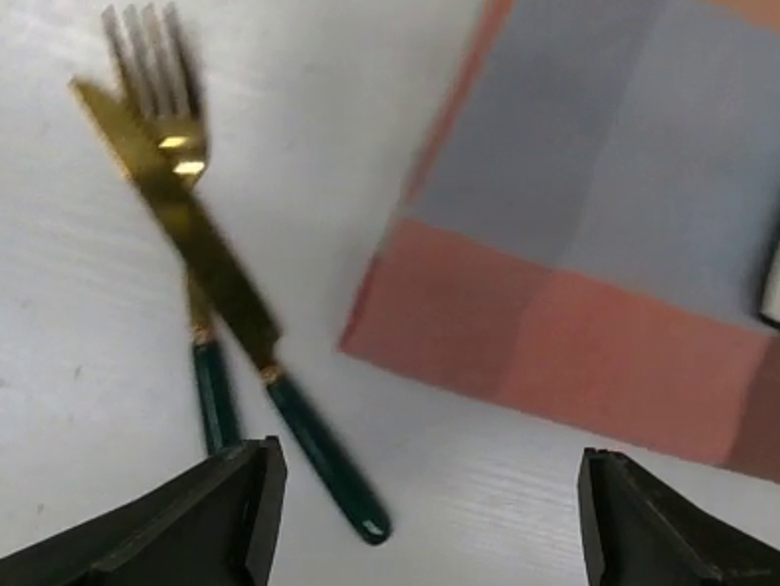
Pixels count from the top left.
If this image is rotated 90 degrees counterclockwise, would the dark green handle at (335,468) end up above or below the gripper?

Below.

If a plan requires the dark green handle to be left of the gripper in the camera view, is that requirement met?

Yes.

